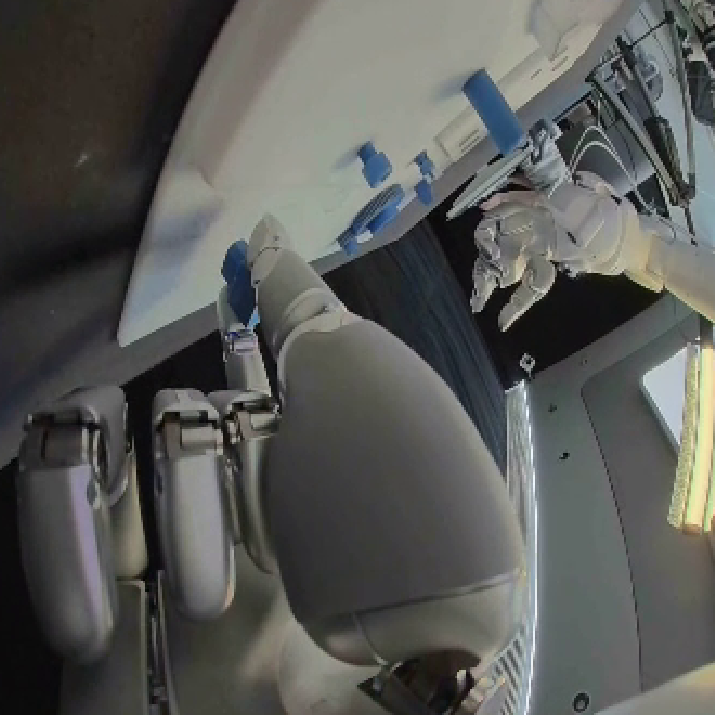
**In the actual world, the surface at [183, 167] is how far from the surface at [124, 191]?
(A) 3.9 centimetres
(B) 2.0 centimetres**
B

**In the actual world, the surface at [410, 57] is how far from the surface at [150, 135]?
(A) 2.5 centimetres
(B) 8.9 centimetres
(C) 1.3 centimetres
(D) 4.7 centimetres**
B

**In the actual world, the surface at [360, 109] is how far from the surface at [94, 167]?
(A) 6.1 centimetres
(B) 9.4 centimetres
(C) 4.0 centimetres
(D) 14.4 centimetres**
B

